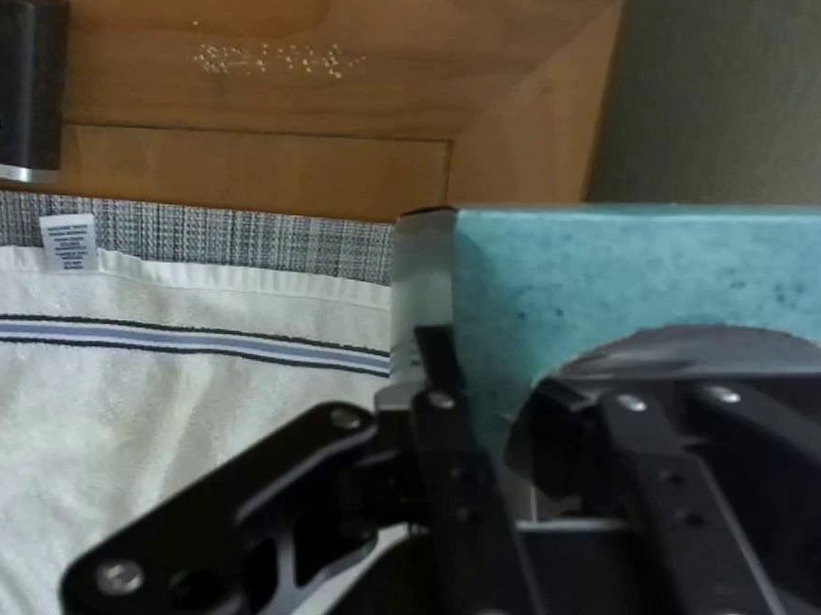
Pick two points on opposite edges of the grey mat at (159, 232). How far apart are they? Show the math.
True span ≈ 3.1 cm
Endpoints: (157, 260), (162, 204)
Span in the image = √((162 - 157)² + (260 - 204)²) = 56 px
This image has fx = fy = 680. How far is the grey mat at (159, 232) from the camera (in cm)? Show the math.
Depth = focal length × true span / span in the image = 680 × 3.1 / 56 = 37.6 cm
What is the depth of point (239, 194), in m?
0.353
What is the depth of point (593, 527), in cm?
9.2
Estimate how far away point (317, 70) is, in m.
0.333
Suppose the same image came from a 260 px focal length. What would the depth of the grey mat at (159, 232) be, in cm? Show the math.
Depth = focal length × true span / span in the image = 260 × 3.1 / 56 = 14.4 cm
